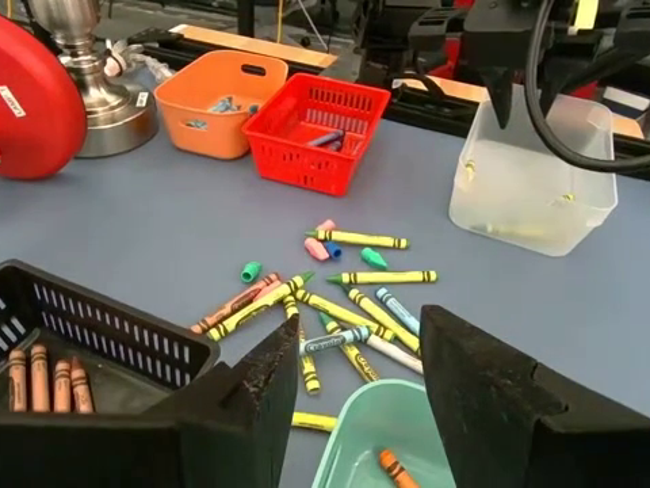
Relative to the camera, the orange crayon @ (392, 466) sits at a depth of twenty-four centimetres.
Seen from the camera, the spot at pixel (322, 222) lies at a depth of forty centimetres.
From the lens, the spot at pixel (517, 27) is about twenty-eight centimetres away.
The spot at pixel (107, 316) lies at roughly twenty-five centimetres from the camera.
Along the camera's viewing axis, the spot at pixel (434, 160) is fifty centimetres out.
